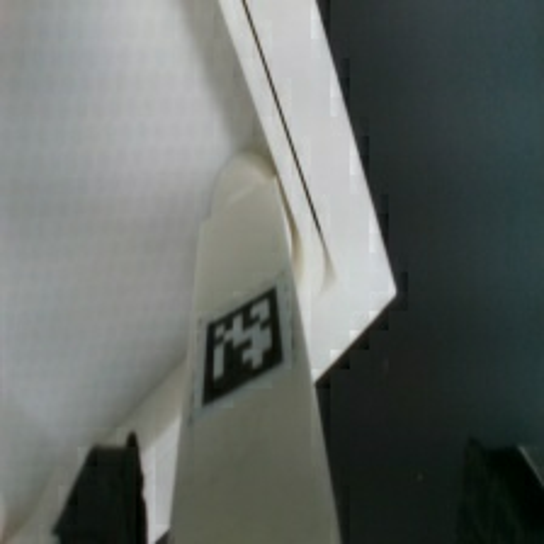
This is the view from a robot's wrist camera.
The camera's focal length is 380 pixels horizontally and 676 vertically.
- Now determine: the surface at (122, 350) or the surface at (59, 66), which is farther from the camera?
(A) the surface at (59, 66)
(B) the surface at (122, 350)
- (B)
- Give me the depth of the tabletop at (122, 195).
(A) 16.4 centimetres
(B) 32.1 centimetres
- (A)
- which one closer to camera, the surface at (83, 185) or the surface at (423, 212)?
(A) the surface at (423, 212)
(B) the surface at (83, 185)
- (B)
- How big is the depth gap between the surface at (513, 331) and the surface at (59, 49)?
(A) 2.9 centimetres
(B) 10.5 centimetres
(C) 6.9 centimetres
(D) 4.5 centimetres
- (C)
- From the surface at (59, 66), how far is the surface at (59, 49) in cm?
- 0.4 centimetres.
